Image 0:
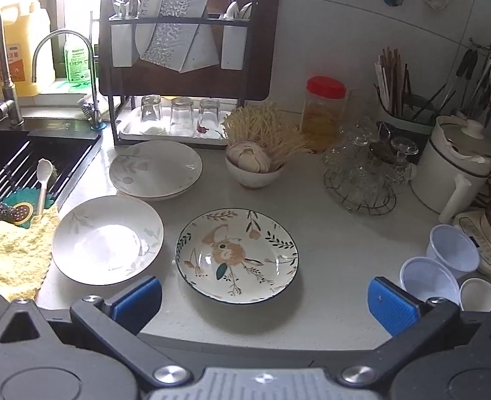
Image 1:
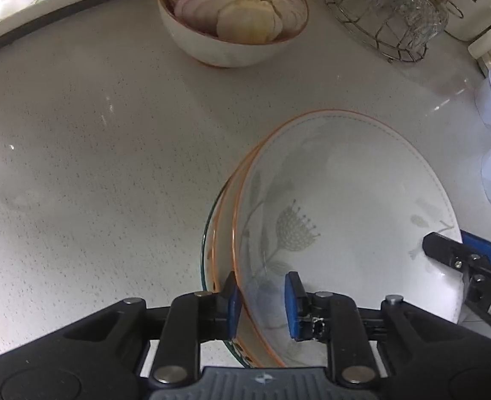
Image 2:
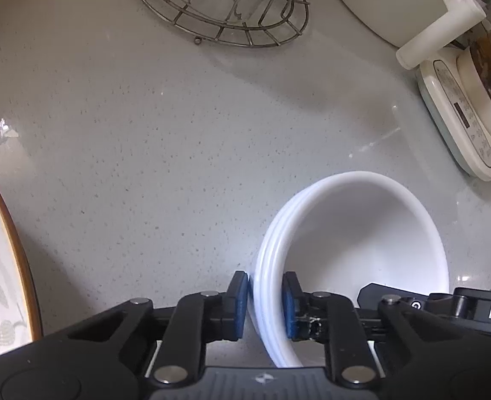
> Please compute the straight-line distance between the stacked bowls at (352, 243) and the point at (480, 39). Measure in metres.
About 0.344 metres
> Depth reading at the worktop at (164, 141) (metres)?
About 0.189 metres
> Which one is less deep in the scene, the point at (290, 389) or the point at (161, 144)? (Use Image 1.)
The point at (290, 389)
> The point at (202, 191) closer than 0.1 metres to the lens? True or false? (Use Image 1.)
False
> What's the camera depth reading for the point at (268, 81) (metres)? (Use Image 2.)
About 0.233 metres
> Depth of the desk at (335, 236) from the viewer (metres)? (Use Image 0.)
About 0.563 metres
